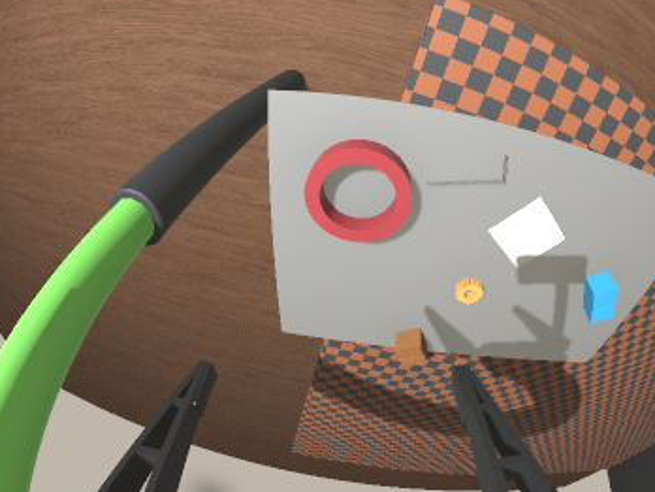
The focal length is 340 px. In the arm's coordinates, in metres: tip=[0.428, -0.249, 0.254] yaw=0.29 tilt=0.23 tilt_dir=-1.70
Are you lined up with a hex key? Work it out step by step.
Hex key: pixel (477, 180)
Where the gripper would land: (369, 155)
Error right in the picture ≈ 0.109 m
Error up in the picture ≈ -0.024 m
Picture right, in the arm's axes = (cos(yaw), sin(yaw)) = (cos(0.29), sin(0.29)) = (0.958, 0.286)
Picture up, in the arm's axes = (-sin(yaw), cos(yaw)) = (-0.286, 0.958)
Move = error right × picture right + error up × picture up = 0.109 × (0.958, 0.286) + (-0.024) × (-0.286, 0.958) = (0.111, 0.008) m
Target = tip + move = (0.428, -0.249) + (0.111, 0.008) = (0.539, -0.241) m
Length of the move = √(0.111² + 0.008²) = 0.111 m
Lined up (within 0.02 m)? 0.111 ≥ 0.02, so no
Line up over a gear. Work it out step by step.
Gear: pixel (465, 295)
Where the gripper would land: (369, 155)
Error right in the picture ≈ 0.131 m
Error up in the picture ≈ -0.184 m
Picture right, in the arm's axes = (cos(yaw), sin(yaw)) = (cos(0.29), sin(0.29)) = (0.958, 0.286)
Picture up, in the arm's axes = (-sin(yaw), cos(yaw)) = (-0.286, 0.958)
Move = error right × picture right + error up × picture up = 0.131 × (0.958, 0.286) + (-0.184) × (-0.286, 0.958) = (0.178, -0.139) m
Target = tip + move = (0.428, -0.249) + (0.178, -0.139) = (0.606, -0.388) m
Length of the move = √(0.178² + (-0.139)²) = 0.226 m
Lined up before moving (within 0.02 m)? 0.226 ≥ 0.02, so no
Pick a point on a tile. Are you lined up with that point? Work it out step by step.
Tile: pixel (527, 232)
Where the gripper would land: (369, 155)
Error right in the picture ≈ 0.184 m
Error up in the picture ≈ -0.081 m
Picture right, in the arm's axes = (cos(yaw), sin(yaw)) = (cos(0.29), sin(0.29)) = (0.958, 0.286)
Picture up, in the arm's axes = (-sin(yaw), cos(yaw)) = (-0.286, 0.958)
Move = error right × picture right + error up × picture up = 0.184 × (0.958, 0.286) + (-0.081) × (-0.286, 0.958) = (0.199, -0.025) m
Target = tip + move = (0.428, -0.249) + (0.199, -0.025) = (0.627, -0.274) m
Length of the move = √(0.199² + (-0.025)²) = 0.201 m
Lined up (within 0.02 m)? 0.201 ≥ 0.02, so no
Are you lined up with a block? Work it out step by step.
Block: pixel (599, 296)
Where the gripper would land: (369, 155)
Error right in the picture ≈ 0.307 m
Error up in the picture ≈ -0.143 m
Picture right, in the arm's axes = (cos(yaw), sin(yaw)) = (cos(0.29), sin(0.29)) = (0.958, 0.286)
Picture up, in the arm's axes = (-sin(yaw), cos(yaw)) = (-0.286, 0.958)
Move = error right × picture right + error up × picture up = 0.307 × (0.958, 0.286) + (-0.143) × (-0.286, 0.958) = (0.335, -0.049) m
Target = tip + move = (0.428, -0.249) + (0.335, -0.049) = (0.763, -0.298) m
Length of the move = √(0.335² + (-0.049)²) = 0.339 m
Lined up (within 0.02 m)? 0.339 ≥ 0.02, so no
